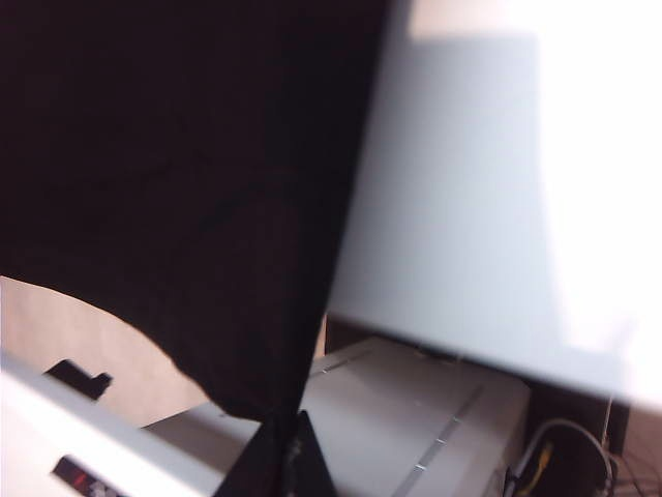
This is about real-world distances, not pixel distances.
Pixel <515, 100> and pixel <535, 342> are seven centimetres apart.
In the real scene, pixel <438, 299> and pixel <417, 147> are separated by five centimetres, point to point.
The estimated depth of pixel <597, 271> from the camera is thirteen centimetres.
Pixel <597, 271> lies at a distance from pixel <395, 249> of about six centimetres.
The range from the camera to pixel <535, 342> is fourteen centimetres.
